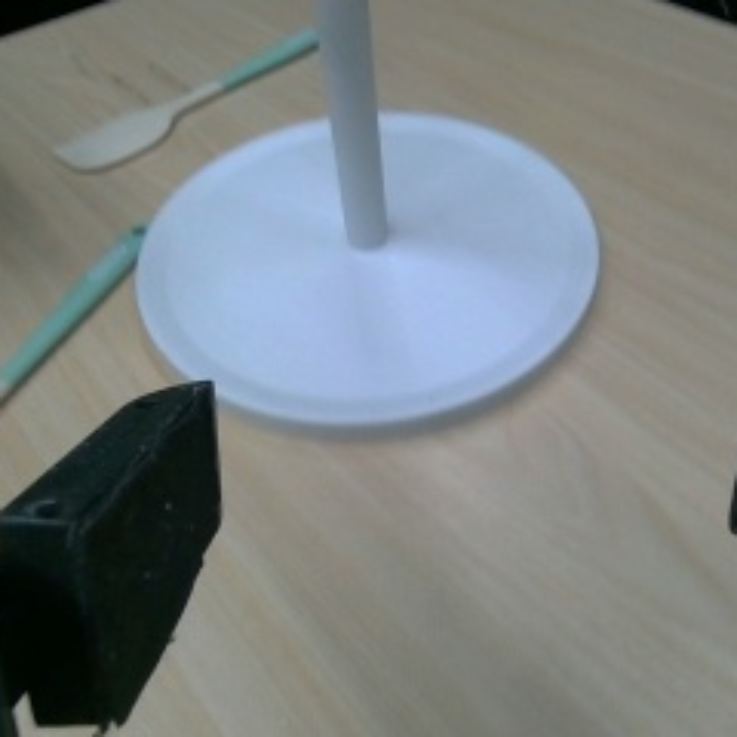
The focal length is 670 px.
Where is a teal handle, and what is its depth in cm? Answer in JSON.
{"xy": [105, 274], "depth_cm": 30.4}
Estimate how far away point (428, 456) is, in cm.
24.6
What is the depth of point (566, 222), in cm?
30.9
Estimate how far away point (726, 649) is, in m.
0.201
